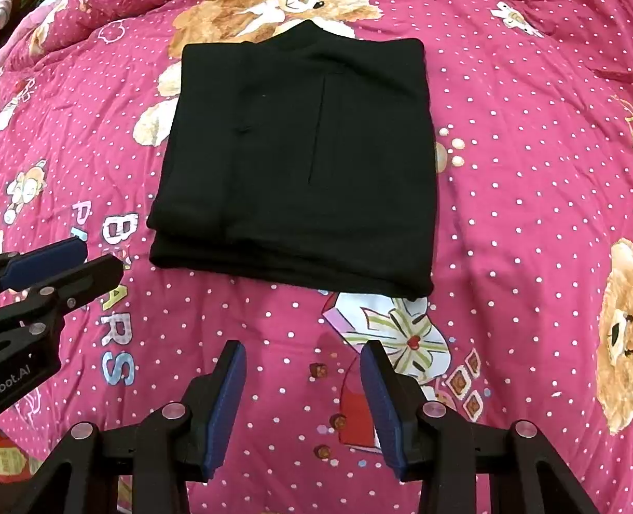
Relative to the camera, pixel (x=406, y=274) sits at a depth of 180 millimeters.
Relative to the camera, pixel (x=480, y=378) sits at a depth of 179 millimeters.
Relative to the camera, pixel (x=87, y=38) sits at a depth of 327 millimeters.
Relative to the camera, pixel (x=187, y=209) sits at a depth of 209 millimeters.
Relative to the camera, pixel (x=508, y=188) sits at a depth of 189 millimeters.
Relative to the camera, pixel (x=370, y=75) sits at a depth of 203 millimeters.
